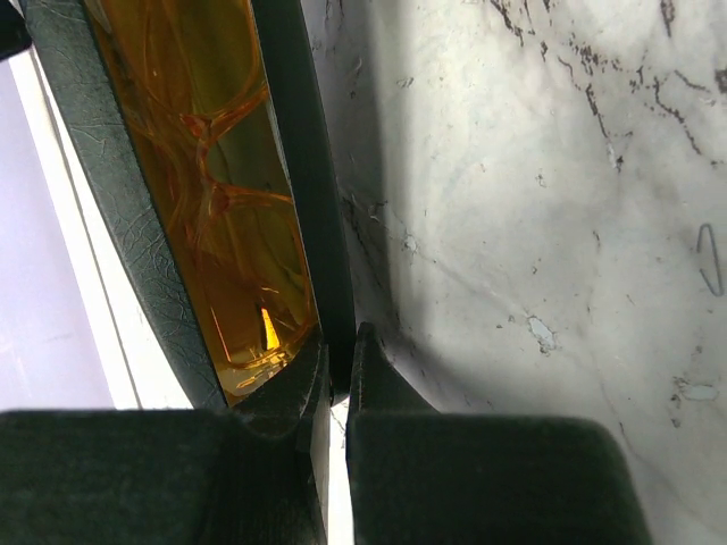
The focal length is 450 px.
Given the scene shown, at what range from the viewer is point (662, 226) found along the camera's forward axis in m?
0.079

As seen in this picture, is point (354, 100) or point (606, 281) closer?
point (606, 281)

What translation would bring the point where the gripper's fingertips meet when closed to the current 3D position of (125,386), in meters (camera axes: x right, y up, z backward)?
(-0.303, -0.120, -0.416)

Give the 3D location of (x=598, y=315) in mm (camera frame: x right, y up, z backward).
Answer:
(48, -8, -92)

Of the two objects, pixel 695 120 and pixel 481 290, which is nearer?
pixel 695 120

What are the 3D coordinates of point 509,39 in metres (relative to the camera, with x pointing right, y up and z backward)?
(0.030, 0.050, -0.092)

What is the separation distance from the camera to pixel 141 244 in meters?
0.112

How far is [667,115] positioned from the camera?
0.244 feet

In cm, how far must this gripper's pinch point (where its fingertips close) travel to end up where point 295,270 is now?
3.0

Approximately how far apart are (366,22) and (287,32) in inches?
1.36

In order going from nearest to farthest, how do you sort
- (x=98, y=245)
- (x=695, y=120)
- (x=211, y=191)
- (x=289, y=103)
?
1. (x=695, y=120)
2. (x=289, y=103)
3. (x=211, y=191)
4. (x=98, y=245)

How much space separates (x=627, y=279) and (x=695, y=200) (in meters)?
0.018

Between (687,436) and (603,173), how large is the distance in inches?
2.08

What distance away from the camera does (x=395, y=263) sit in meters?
0.135

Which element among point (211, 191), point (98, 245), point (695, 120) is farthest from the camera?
point (98, 245)

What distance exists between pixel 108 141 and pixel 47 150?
59.0 centimetres

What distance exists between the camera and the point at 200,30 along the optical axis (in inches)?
4.33

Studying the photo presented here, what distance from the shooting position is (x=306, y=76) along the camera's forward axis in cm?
9.9

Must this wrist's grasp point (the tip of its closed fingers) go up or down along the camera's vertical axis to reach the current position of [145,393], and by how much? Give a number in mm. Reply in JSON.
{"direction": "down", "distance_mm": 118}

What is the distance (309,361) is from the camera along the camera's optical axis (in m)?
0.107

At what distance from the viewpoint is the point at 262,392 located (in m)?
0.089

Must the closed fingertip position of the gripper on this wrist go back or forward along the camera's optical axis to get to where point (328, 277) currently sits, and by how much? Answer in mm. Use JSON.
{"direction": "back", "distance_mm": 32}

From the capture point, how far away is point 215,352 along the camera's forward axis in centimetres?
13.2

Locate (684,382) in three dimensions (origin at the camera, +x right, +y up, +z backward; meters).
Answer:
(0.059, -0.019, -0.082)

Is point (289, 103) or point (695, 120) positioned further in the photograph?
point (289, 103)

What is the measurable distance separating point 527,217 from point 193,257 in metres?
0.087

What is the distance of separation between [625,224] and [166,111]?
10.7 cm
